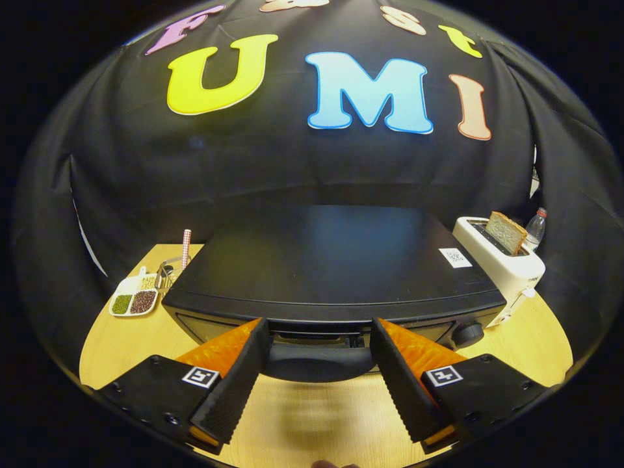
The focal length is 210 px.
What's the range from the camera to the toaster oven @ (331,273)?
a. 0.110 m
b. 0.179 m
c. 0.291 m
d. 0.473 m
b
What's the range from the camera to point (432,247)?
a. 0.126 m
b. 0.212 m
b
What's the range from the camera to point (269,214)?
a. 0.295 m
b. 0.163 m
a
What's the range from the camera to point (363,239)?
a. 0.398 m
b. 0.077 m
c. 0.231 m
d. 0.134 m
c
